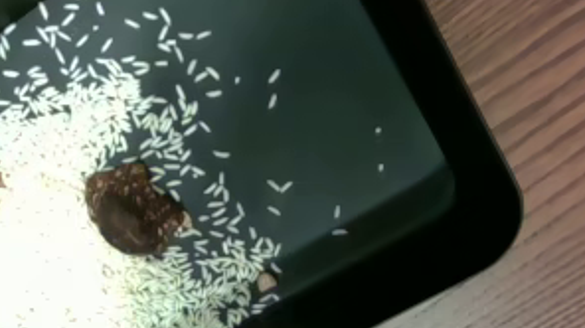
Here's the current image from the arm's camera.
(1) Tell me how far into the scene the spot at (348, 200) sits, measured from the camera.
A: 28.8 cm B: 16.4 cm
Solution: A
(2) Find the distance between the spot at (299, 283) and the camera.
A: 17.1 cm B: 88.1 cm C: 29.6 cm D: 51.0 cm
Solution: C
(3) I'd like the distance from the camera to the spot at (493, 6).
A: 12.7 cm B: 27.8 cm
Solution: B
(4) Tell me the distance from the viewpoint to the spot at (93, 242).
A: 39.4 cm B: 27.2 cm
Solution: B
